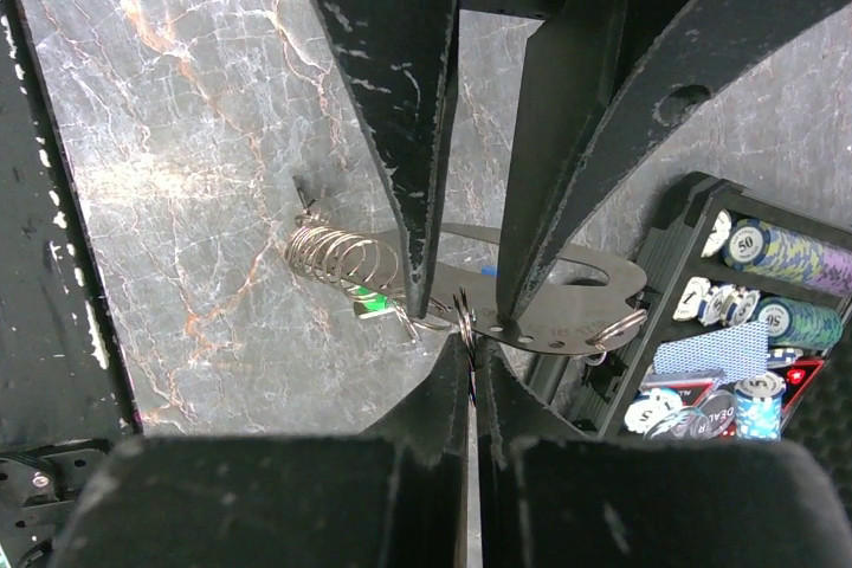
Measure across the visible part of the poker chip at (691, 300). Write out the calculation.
Physical size ≈ 3.5 cm
Opposite edges: (683, 319), (701, 278)
Size in pixels = √((701 - 683)² + (319 - 278)²) = 45 px
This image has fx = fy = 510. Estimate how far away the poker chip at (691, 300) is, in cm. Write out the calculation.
Depth = focal length · physical size / size in pixels = 510 · 3.5 / 45 = 39.7 cm
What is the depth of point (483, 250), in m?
0.364
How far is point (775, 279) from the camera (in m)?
0.394
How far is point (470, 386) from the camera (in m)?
0.110
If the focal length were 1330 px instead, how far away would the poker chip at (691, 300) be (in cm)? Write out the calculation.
Depth = focal length · physical size / size in pixels = 1330 · 3.5 / 45 = 103.4 cm
